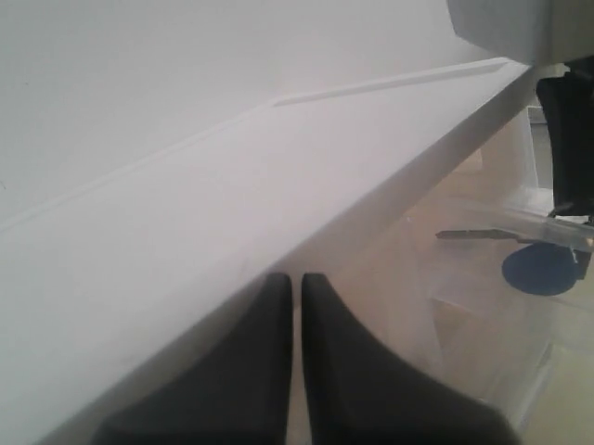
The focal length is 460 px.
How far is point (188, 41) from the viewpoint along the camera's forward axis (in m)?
0.353

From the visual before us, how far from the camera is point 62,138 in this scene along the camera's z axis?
29.7 cm

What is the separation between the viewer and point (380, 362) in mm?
73

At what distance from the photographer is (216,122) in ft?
1.238

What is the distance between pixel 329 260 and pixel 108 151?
228 millimetres

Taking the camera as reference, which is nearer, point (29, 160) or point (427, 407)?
point (427, 407)

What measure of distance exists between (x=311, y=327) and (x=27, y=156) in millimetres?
263

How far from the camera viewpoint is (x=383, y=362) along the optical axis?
0.073 metres

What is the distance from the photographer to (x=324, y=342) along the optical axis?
80mm

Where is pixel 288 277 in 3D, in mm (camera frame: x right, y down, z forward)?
(-2, 19, 112)

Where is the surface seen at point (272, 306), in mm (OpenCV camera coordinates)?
(-5, 22, 95)

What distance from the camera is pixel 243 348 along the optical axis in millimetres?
78

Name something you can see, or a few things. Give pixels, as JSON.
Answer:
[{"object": "blue cap", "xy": [540, 269]}]

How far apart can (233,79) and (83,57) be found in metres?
0.121

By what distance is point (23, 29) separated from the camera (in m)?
0.275

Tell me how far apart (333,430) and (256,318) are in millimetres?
41

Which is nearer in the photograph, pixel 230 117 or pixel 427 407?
pixel 427 407

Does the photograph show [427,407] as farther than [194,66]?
No
